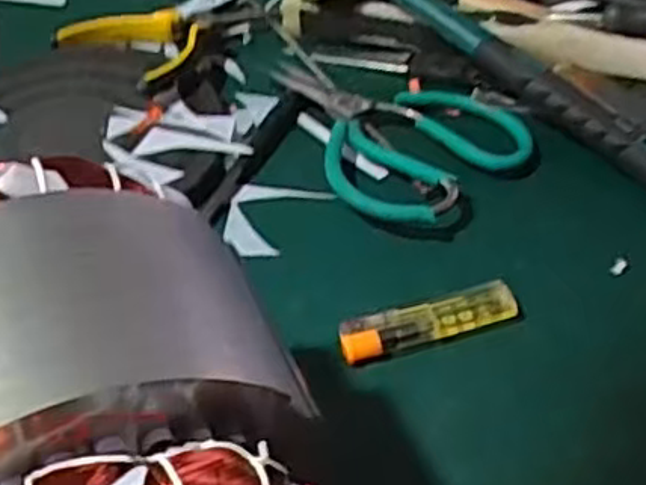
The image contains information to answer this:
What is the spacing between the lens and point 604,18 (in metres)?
0.58

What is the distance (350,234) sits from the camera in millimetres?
510

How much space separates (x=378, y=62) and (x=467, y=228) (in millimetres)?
170

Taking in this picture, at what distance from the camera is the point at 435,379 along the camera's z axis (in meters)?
0.43

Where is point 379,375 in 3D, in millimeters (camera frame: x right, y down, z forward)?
(27, 62, 435)

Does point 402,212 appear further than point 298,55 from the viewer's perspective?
No

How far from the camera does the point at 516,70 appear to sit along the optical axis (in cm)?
54.4

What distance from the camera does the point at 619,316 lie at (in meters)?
0.46

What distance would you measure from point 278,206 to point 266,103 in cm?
9.7

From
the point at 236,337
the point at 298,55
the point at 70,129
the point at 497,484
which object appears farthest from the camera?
the point at 298,55

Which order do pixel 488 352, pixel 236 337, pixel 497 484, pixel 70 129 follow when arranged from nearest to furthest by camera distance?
pixel 236 337 < pixel 497 484 < pixel 488 352 < pixel 70 129

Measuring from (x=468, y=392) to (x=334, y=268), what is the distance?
0.357 feet

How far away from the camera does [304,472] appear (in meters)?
0.41

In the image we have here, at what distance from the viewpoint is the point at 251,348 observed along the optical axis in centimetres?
31.7

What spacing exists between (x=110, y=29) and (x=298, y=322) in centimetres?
29.9

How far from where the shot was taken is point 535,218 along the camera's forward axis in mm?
498

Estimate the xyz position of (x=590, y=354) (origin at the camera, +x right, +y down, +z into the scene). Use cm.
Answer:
(13.0, 5.4, 44.7)

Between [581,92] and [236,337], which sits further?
[581,92]

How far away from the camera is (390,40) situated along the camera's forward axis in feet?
2.06

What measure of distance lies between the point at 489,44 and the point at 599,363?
0.21 m

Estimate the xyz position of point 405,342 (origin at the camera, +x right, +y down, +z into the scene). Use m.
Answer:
(0.040, 0.048, 0.446)

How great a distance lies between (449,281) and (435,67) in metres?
0.19
